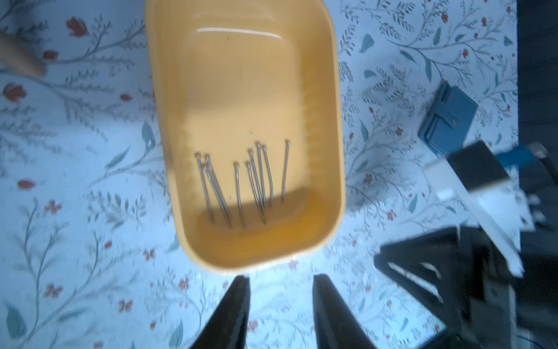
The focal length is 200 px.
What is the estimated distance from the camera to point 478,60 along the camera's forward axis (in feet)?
1.199

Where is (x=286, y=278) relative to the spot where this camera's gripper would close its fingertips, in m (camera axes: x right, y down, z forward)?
(0.010, 0.082, 0.172)

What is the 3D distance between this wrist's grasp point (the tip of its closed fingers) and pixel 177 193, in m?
0.111

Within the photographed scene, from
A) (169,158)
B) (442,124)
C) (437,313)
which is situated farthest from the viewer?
(442,124)

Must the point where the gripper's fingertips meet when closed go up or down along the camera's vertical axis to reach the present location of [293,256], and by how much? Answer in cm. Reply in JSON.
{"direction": "down", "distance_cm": 2.6}

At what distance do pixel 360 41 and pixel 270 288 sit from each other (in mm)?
347

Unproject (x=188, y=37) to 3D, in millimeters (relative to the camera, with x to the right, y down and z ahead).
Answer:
(-95, -135, 205)

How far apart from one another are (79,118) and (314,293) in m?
0.249

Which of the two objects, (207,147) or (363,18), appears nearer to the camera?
(207,147)

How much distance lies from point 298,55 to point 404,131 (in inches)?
8.30

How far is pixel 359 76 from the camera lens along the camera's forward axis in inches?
11.18

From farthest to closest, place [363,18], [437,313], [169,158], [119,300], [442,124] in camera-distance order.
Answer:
[442,124] → [363,18] → [119,300] → [437,313] → [169,158]

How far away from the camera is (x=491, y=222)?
0.497ft

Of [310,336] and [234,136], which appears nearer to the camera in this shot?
[234,136]

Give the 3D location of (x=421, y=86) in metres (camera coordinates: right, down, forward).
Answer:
(0.237, -0.137, 0.324)

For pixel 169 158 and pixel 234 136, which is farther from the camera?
pixel 234 136

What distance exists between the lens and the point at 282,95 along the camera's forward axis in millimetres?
245

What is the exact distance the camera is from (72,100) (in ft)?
0.601

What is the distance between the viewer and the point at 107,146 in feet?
0.637

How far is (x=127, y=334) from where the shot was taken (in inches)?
8.29

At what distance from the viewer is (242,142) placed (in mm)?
234

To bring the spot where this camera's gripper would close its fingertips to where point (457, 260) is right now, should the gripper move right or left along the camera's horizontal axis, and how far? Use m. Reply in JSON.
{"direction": "right", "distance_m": 0.149}

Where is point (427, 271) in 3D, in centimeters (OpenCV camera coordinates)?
(16.5, 10.1, 21.7)

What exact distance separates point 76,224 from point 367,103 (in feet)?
1.227

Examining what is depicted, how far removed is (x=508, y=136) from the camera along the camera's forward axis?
0.412 meters

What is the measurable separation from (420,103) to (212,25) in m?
0.333

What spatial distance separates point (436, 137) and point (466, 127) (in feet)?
0.216
